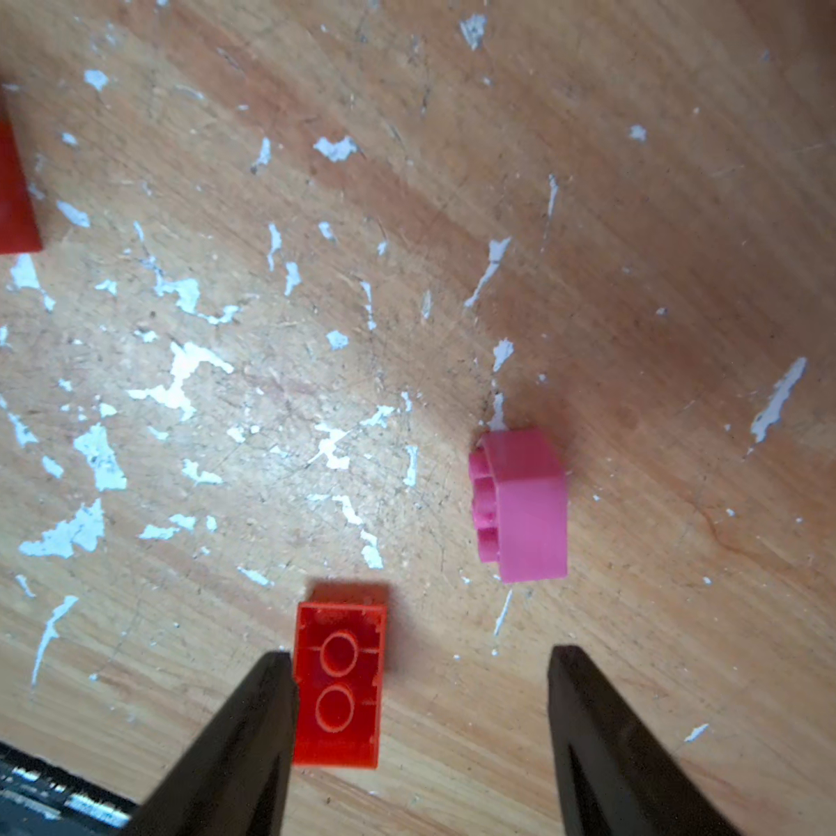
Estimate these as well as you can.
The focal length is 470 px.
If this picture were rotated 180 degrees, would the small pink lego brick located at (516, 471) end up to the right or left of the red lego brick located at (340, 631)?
left

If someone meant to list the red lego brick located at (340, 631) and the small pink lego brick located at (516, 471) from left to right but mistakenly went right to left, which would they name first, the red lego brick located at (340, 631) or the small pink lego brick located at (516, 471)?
the small pink lego brick

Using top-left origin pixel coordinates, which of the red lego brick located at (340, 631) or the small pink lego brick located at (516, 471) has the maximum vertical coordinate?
the red lego brick

